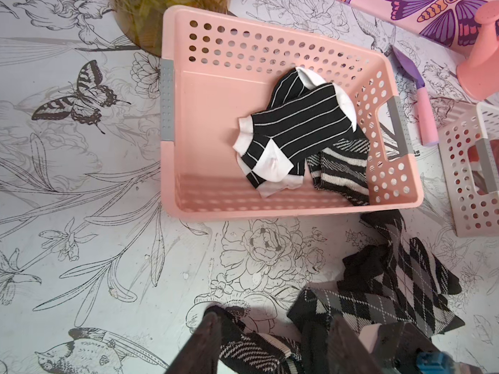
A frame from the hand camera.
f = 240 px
Assuming the fingertips can cover 25 in in a straight line, is the white basket located at (481, 215) close enough for them to reach? (yes/no)
yes
quick one: in the image, would the pink basket located at (226, 60) go down or up to get to the white basket located at (481, 215)?
down
Find the pink basket located at (226, 60) in the image. Is the white basket located at (481, 215) to the right or left of it?
right
